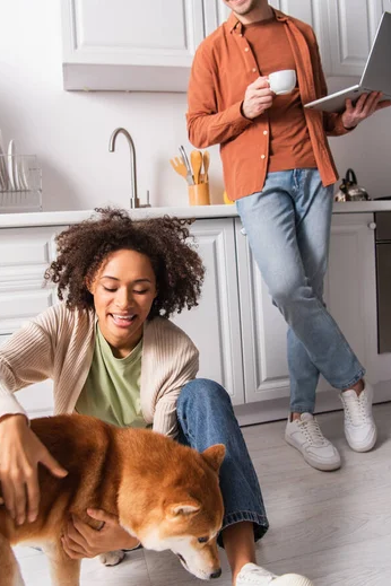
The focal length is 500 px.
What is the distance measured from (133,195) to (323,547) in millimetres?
1564

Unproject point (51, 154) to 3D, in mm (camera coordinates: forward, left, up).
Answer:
(2307, 668, 644)

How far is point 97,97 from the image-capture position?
7.70ft

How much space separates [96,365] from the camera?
117 cm

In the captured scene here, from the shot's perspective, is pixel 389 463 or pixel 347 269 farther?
pixel 347 269

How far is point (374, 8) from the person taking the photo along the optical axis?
91.3 inches

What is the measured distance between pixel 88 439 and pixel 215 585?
48cm

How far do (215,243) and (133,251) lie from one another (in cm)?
84

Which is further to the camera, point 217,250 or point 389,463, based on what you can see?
point 217,250

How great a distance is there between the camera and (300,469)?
162 centimetres

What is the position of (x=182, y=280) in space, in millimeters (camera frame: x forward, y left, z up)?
(1217, 32, 30)

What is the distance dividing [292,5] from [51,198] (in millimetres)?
1380

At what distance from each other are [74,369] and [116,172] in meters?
1.51

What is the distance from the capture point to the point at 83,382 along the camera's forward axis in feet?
3.53

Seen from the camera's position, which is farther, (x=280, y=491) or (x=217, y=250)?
(x=217, y=250)

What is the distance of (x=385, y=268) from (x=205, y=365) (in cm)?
87

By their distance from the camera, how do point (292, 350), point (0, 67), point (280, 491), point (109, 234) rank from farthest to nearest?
1. point (0, 67)
2. point (292, 350)
3. point (280, 491)
4. point (109, 234)

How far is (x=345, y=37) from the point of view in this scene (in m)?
2.28

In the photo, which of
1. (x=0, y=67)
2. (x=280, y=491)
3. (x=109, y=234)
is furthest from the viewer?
(x=0, y=67)

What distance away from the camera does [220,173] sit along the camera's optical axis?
2518mm

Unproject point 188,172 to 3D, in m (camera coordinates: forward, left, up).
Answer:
(2.35, 0.03, 0.57)

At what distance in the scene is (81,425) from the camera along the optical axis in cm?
88

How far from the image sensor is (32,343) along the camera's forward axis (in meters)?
1.01
